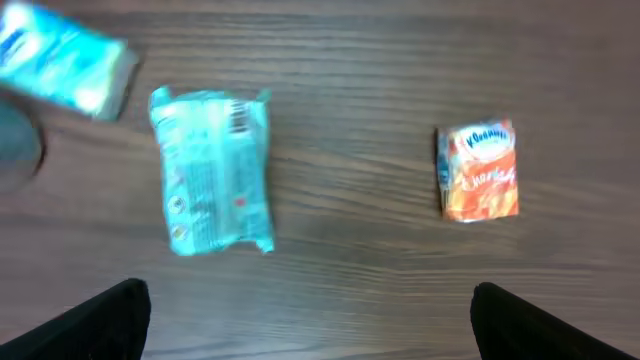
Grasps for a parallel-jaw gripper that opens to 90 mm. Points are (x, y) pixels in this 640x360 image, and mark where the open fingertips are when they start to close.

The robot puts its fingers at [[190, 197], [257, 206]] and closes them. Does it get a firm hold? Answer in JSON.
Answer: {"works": false, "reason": "too_narrow"}

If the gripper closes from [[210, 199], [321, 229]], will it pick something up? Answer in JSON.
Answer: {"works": false, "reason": "finger_hits_object"}

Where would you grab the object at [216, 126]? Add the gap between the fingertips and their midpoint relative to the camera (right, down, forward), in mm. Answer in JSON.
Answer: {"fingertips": [[159, 174], [279, 171]], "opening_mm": 87, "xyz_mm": [-71, -4, 237]}

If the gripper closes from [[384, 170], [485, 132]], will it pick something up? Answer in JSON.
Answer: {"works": false, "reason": "finger_hits_object"}

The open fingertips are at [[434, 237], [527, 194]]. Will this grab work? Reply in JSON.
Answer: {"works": false, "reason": "slips"}

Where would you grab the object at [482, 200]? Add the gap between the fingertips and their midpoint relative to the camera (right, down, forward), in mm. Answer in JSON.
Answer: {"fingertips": [[426, 177], [518, 164]], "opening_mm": 77, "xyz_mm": [124, -6, 257]}

